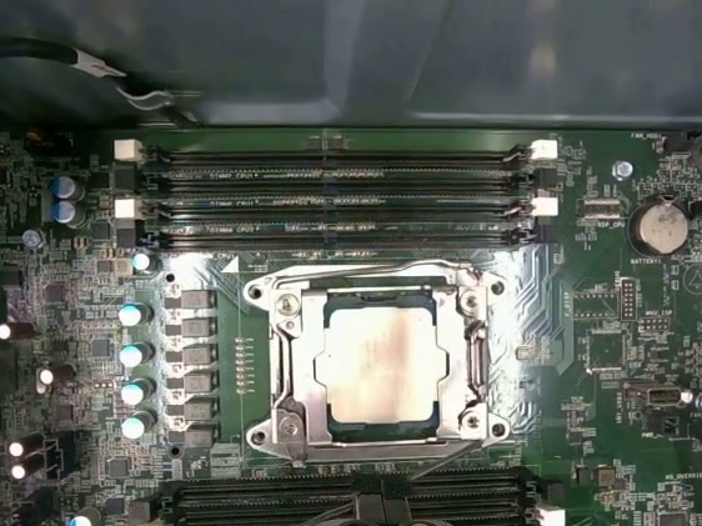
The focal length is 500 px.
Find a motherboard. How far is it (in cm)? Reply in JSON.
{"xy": [216, 327], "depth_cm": 19.0}
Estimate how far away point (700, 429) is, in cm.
19.9
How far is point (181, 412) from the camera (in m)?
0.189
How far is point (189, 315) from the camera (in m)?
0.188
